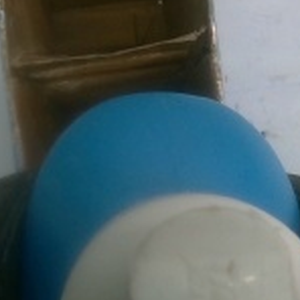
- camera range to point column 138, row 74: 0.268 m
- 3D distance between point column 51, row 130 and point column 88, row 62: 0.071 m
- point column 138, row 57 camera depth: 0.241 m
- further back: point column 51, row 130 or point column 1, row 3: Point column 51, row 130
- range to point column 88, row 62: 0.232 m
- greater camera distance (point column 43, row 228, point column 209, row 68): Point column 209, row 68
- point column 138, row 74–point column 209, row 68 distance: 0.058 m
